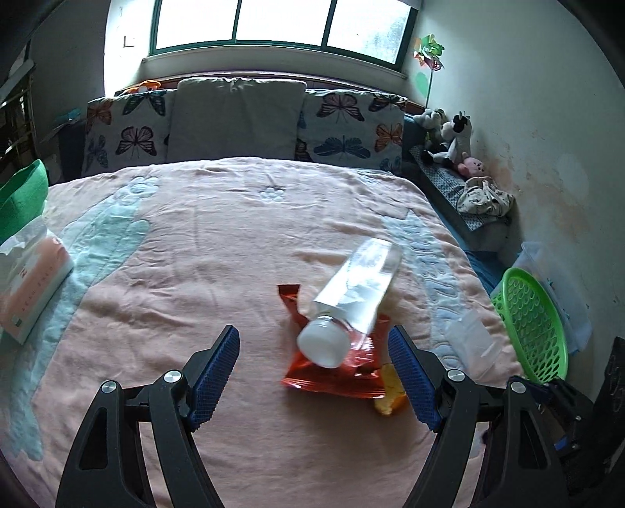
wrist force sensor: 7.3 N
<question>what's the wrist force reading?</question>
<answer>7.3 N</answer>
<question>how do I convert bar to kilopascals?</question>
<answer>Multiply the bar value by 100 to get kilopascals.</answer>
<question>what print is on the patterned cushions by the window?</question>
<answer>Butterflies</answer>
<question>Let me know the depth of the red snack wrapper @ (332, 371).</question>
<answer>18.4 cm.</answer>
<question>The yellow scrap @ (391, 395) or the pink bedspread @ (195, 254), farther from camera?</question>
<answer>The pink bedspread.</answer>
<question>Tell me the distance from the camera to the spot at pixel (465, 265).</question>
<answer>34.9 cm.</answer>
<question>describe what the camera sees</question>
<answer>Two gripper fingers with blue pads face a clear bottle and a red wrapper on a pink bedspread, with cushions and a window behind.</answer>
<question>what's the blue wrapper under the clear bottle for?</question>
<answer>The wrapper's red, not blue; can't tell its use.</answer>
